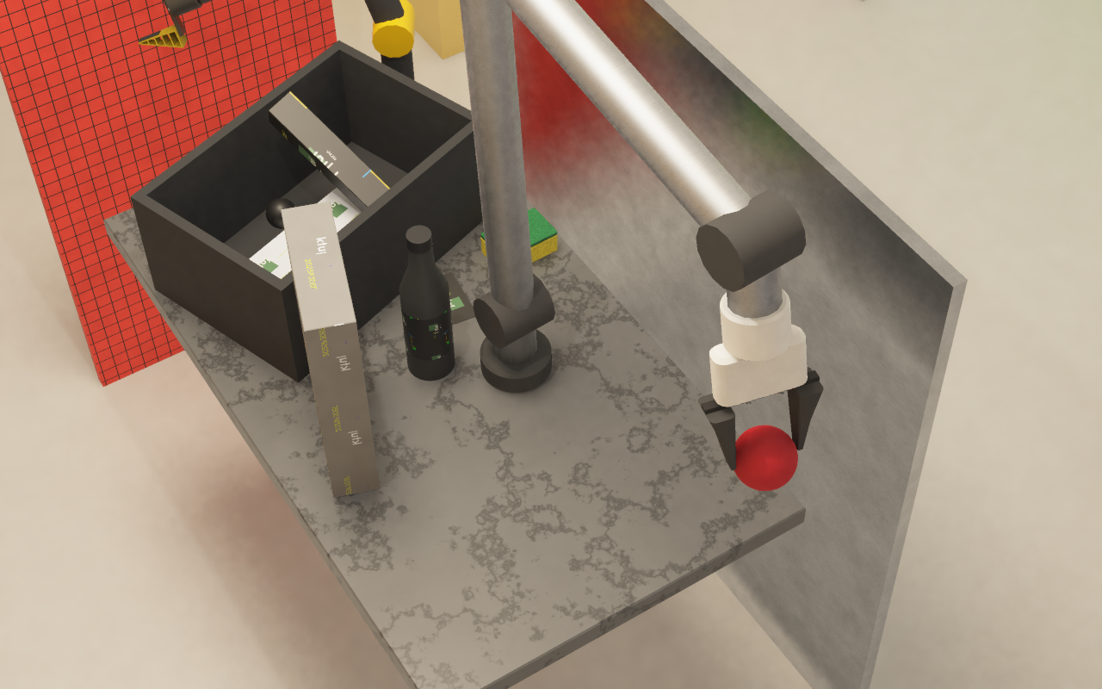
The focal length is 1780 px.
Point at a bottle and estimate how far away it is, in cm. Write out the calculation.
Position in the image: (425, 310)
Opposite edges: (400, 305), (449, 301)
Size in the image = √((449 − 400)² + (305 − 301)²) = 49 px
True size ≈ 5.9 cm
Depth = focal length × true size / size in the image = 1780 × 5.9 / 49 = 214.3 cm
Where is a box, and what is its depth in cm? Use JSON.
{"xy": [331, 347], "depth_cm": 191.8}
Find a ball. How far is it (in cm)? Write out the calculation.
Position in the image: (765, 457)
Opposite edges: (764, 490), (768, 425)
Size in the image = √((768 − 764)² + (490 − 425)²) = 65 px
True size ≈ 6.5 cm
Depth = focal length × true size / size in the image = 1780 × 6.5 / 65 = 178.0 cm
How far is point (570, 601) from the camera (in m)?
2.017
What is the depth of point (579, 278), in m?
2.344
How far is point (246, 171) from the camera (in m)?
2.356
